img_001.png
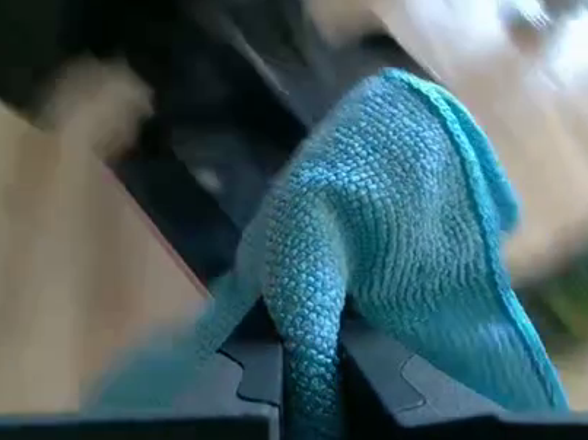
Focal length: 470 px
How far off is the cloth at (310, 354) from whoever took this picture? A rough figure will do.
Roughly 8cm.
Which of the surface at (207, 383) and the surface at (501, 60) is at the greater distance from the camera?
I think the surface at (501, 60).
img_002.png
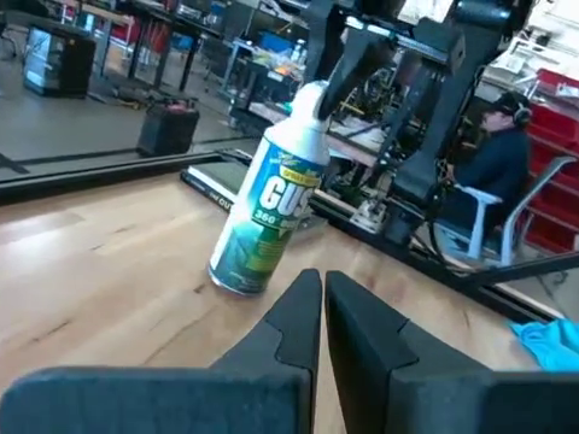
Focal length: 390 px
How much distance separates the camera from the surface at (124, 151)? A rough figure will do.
The depth is 292cm.
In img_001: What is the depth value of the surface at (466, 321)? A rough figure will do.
It's about 9cm away.
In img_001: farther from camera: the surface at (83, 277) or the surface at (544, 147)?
The surface at (544, 147) sits farther back.
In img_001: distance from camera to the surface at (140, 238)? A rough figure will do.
Estimated at 28cm.
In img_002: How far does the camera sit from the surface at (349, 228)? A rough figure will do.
The depth is 71cm.
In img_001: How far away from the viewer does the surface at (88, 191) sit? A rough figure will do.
29cm, roughly.
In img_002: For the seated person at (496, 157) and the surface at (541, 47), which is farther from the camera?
The surface at (541, 47) is further.
